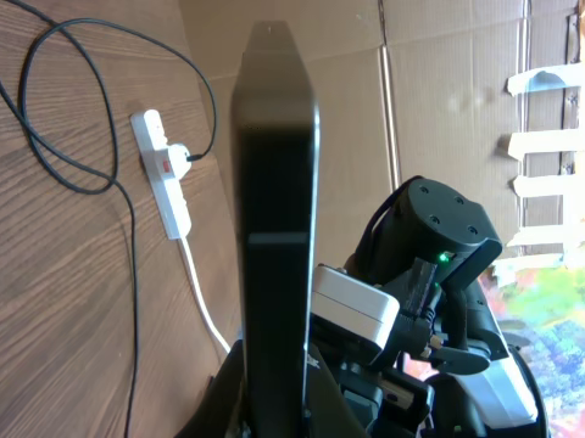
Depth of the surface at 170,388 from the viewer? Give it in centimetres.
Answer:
about 57.1 cm
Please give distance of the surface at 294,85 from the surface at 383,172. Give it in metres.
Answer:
about 0.985 m
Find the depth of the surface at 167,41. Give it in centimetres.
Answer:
about 79.2 cm
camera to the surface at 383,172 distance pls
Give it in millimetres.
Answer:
about 1005 mm
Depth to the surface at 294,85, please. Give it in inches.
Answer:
about 2.1 in
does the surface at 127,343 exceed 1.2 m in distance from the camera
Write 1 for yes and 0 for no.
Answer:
0
